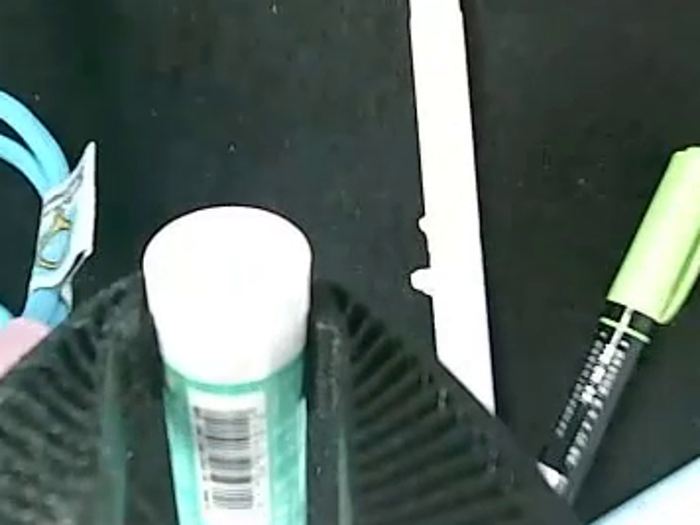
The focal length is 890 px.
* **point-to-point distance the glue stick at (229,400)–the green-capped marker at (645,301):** 12.2 cm
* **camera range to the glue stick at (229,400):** 12.0 cm
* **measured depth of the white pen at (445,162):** 21.5 cm
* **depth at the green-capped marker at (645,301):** 20.9 cm
